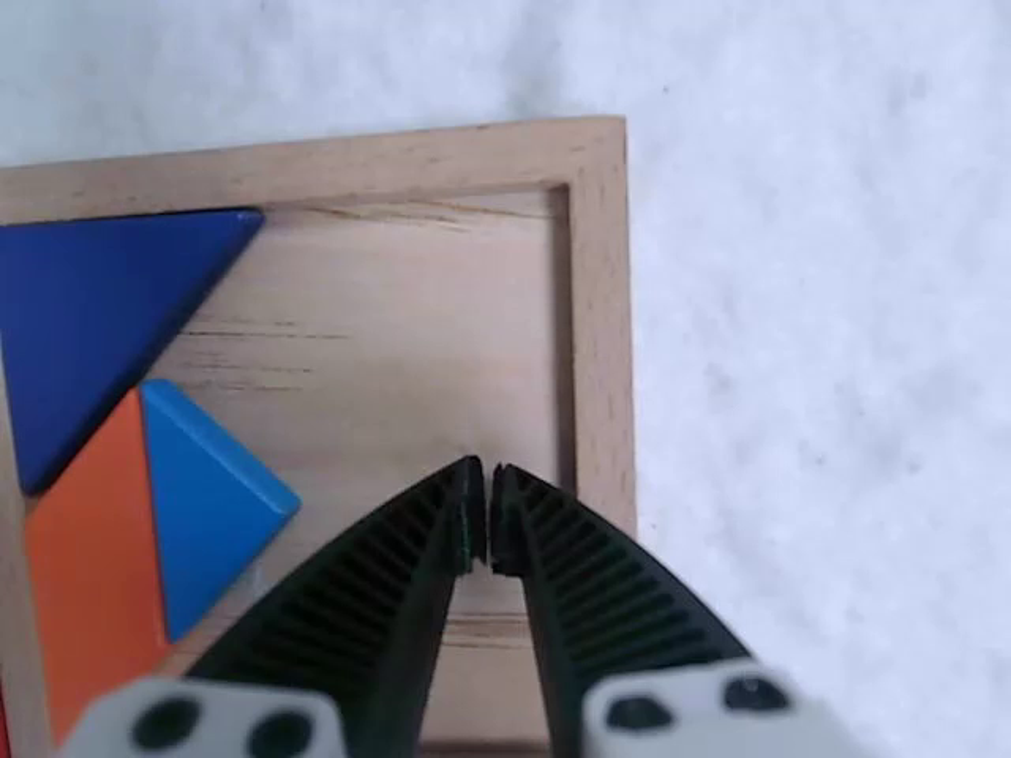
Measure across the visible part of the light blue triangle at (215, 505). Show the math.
Real span ≈ 2.6 cm
Edges: (154, 512), (295, 497)
Span in pixels = √((295 - 154)² + (512 - 497)²) = 142 px
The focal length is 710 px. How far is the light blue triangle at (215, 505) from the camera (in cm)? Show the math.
Depth = focal length × real span / span in pixels = 710 × 2.6 / 142 = 13.0 cm
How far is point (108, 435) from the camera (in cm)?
13.3
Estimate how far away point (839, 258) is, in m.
0.12
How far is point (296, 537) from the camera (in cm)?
13.7
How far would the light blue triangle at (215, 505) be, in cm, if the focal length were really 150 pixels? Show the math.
Depth = focal length × real span / span in pixels = 150 × 2.6 / 142 = 2.7 cm
